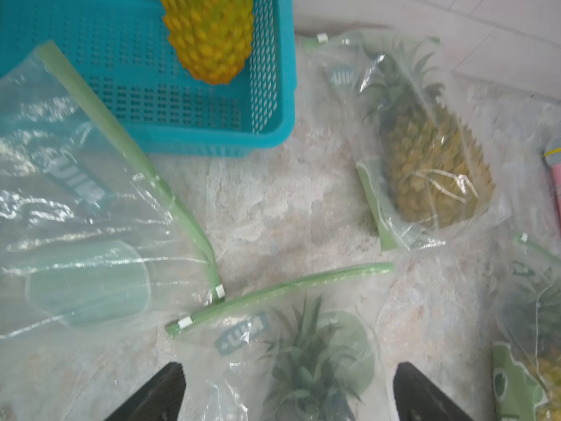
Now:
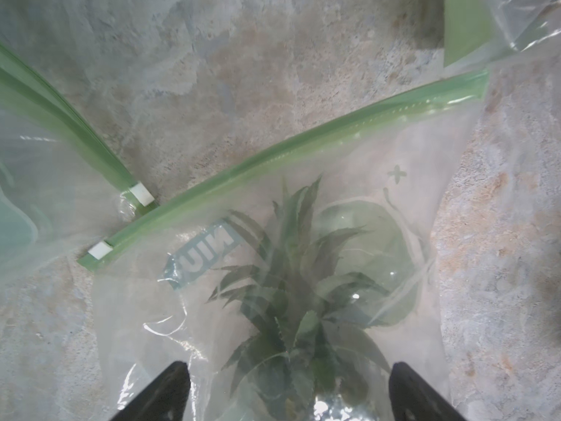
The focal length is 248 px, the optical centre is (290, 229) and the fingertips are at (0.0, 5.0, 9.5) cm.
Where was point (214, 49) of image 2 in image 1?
[272, 223]
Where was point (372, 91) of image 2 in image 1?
[348, 252]
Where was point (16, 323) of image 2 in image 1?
[104, 370]
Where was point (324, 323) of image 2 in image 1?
[327, 377]
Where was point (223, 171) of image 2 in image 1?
[268, 284]
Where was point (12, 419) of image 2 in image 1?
out of view
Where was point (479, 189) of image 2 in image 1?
[409, 313]
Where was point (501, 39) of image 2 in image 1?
[403, 246]
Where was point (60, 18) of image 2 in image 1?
[202, 200]
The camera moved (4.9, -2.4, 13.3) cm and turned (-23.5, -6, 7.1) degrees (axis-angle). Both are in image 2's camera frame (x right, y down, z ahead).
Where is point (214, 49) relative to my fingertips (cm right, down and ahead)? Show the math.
Match in image 1: (272, 223)
Lens distortion: small
Without the rotation = (272, 223) rotated by (23.5, 6, -7.1) degrees = (290, 115)
Parallax in x = 290 − 214 = 76 px
Pixels from centre = 290 − 290 = 0 px
Depth = (focal length × move right − pixels from centre × move ahead) / parallax = (248 × 4.9 − 0 × 13.3) / 76 = (1215.2 − 0) / 76 = 1215.2 / 76 = 16.0 cm
Right of the camera ≈ -4.9 cm
Down from the camera ≈ -10.9 cm
From the fingertips = (right, down, depth) − fingertips = (-4.9, -10.9, 16.0) − (0.0, 5.0, 9.5) = (-4.9, -15.9, 6.5) cm
Between the fingers? no
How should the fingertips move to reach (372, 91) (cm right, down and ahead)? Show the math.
Match in image 1: (348, 252)
Lens distortion: small, but non-square pixels can throw off triangulation
Estimated depth ≈ 17.9 cm
Right of the camera ≈ 6.0 cm
Down from the camera ≈ -9.3 cm
From the fingertips = (right, down, depth) − fingertips = (6.0, -9.3, 17.9) − (0.0, 5.0, 9.5) = (6.0, -14.3, 8.4) cm
Between the fingers? no
